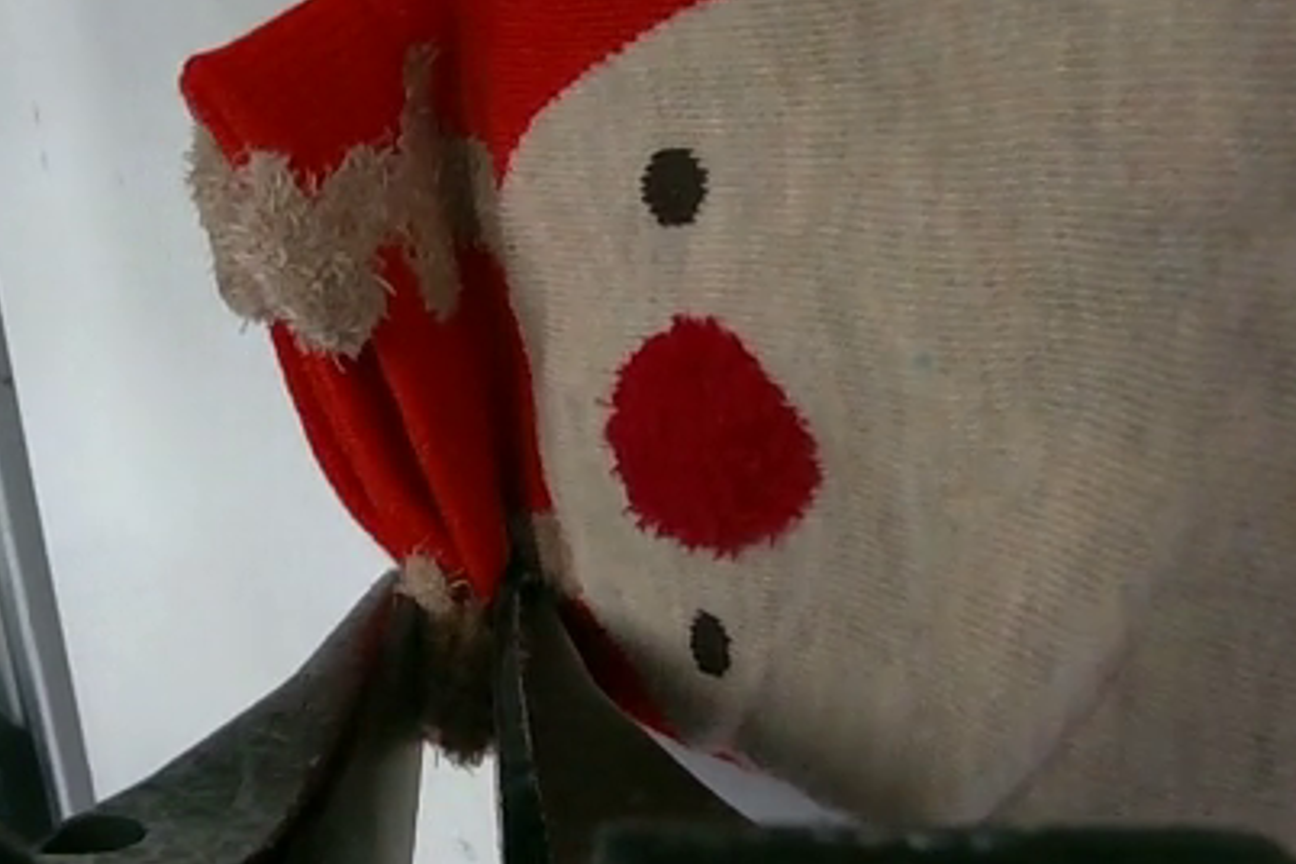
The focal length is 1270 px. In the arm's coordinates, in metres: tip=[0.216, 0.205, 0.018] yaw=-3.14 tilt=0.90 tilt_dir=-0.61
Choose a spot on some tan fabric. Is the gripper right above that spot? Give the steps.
Tan fabric: pixel (1107, 220)
Going straight down, the gripper lands at: (461, 605)
Gap right in the picture: about 0.067 m
Gap up in the picture: about 0.059 m
Picture right, in the arm's axes = (cos(yaw), sin(yaw)) = (cos(-3.14), sin(-3.14)) = (-1.000, -0.002)
Picture up, in the arm's axes = (-sin(yaw), cos(yaw)) = (0.002, -1.000)
Move = gap right * picture right + gap up * picture up = 0.067 * (-1.000, -0.002) + 0.059 * (0.002, -1.000) = (-0.067, -0.059) m
New position = tip + move = (0.216, 0.205) + (-0.067, -0.059) = (0.149, 0.146) m
Distance to move = sqrt((-0.067)^2 + (-0.059)^2) = 0.089 m
Lined up (within 0.02 m)? 0.089 >= 0.02, so no
